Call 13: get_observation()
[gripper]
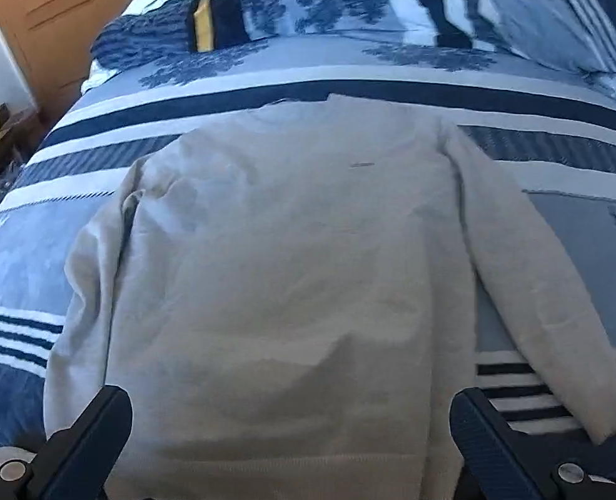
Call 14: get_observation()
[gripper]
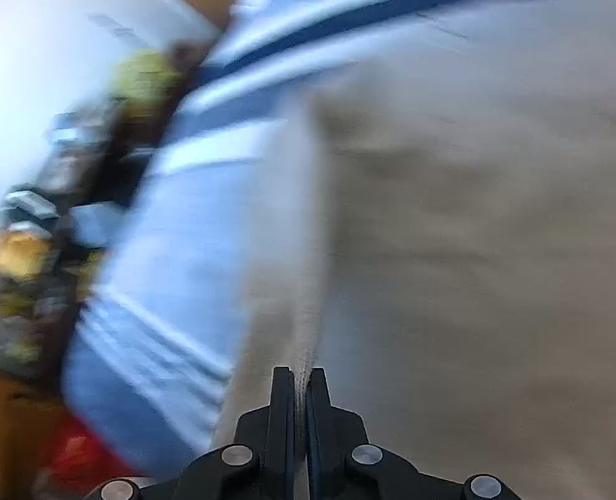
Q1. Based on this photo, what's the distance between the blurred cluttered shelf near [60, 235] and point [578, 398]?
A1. around 151.1 cm

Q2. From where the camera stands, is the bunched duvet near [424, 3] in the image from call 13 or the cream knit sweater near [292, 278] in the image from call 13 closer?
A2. the cream knit sweater

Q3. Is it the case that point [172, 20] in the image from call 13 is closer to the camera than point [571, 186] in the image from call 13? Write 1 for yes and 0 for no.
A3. 0

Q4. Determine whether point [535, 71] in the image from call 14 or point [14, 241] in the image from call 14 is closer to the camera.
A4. point [535, 71] in the image from call 14

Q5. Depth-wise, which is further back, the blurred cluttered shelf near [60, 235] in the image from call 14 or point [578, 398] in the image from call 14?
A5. the blurred cluttered shelf near [60, 235] in the image from call 14

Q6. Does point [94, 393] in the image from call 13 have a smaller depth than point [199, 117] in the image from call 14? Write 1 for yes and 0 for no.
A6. 1

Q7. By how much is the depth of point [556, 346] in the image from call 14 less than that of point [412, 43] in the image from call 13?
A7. 67.3 cm

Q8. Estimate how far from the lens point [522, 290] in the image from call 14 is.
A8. around 19.8 cm

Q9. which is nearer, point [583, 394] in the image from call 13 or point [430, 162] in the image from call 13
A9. point [583, 394] in the image from call 13

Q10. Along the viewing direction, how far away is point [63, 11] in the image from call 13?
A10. around 158.2 cm

